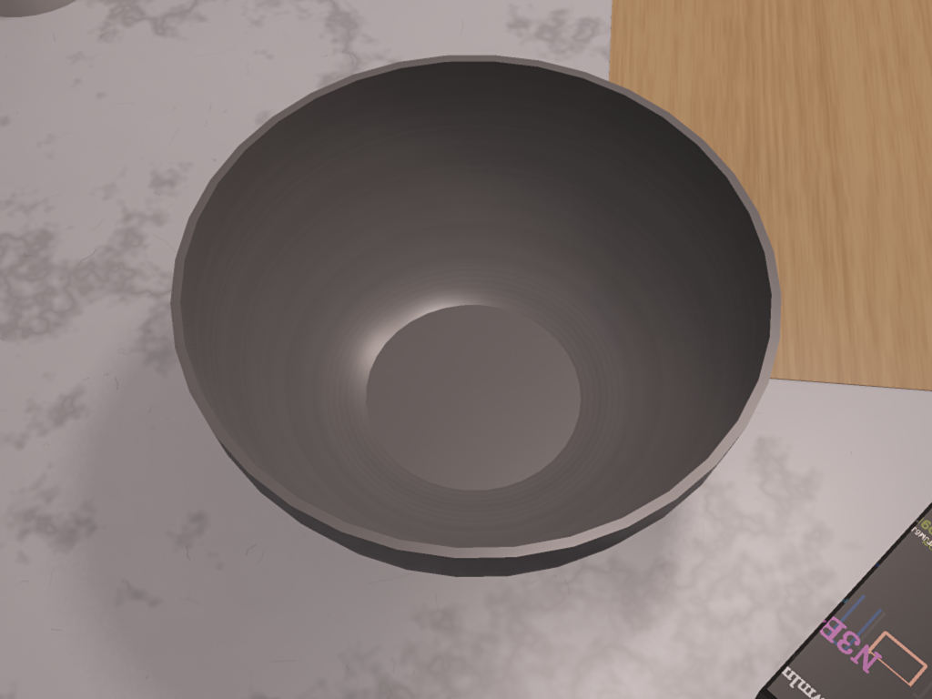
Estimate the real-world distance between the spot at (392, 104) and the bowl located at (475, 313). (Unit: centimeters) -> 8.1 centimetres.
What is the direct line distance between the spot at (414, 450) and the spot at (174, 298) (centimeters)? -> 10.2 centimetres.
What's the z-distance of the bowl located at (475, 313) from the camera (centimeters)? -> 50.6 centimetres.
Please report the distance between the lens and the spot at (853, 578). (Unit: centimeters) -> 45.8 centimetres.
What distance separates the spot at (342, 119) from the camera (centimeters)? -> 48.0 centimetres.
Kindly provide the distance between the spot at (342, 119) and the spot at (552, 386). (Unit: centimeters) -> 11.8 centimetres.
What depth would a depth sensor at the camera report for the spot at (552, 386) (centimeters)? -> 49.0 centimetres.
Is the distance from the camera to the spot at (847, 26) smaller than the distance from the camera to the spot at (392, 104)? Write 1 for yes and 0 for no. -> 0
